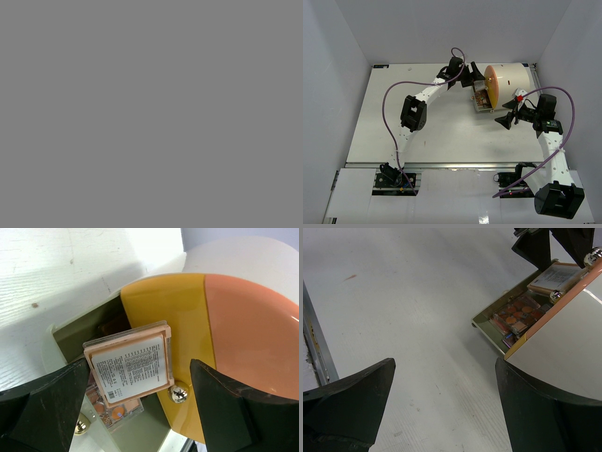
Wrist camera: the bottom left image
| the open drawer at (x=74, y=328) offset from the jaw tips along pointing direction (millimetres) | 22 |
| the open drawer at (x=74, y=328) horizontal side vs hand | left |
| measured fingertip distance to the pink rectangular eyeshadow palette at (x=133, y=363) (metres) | 0.008 |
